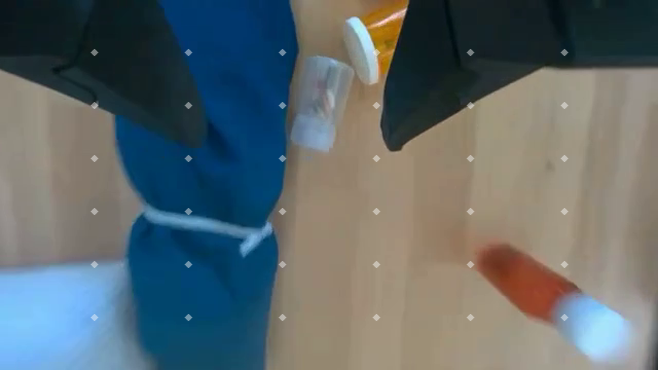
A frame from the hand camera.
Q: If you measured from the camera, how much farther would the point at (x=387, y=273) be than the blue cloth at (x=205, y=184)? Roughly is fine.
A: ~9 cm.
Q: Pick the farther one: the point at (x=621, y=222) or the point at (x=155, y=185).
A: The point at (x=621, y=222).
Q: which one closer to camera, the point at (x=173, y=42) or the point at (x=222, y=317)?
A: The point at (x=173, y=42).
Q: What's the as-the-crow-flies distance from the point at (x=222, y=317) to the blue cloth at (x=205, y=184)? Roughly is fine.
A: ~8 cm.
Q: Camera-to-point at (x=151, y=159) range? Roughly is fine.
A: ~18 cm.
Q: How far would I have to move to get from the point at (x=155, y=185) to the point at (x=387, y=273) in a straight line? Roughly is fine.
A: ~19 cm.
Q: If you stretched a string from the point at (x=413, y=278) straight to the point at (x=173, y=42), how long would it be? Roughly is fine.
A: ~25 cm.
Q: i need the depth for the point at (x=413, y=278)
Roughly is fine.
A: ~28 cm.
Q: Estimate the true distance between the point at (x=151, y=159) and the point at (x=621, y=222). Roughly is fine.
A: ~36 cm.
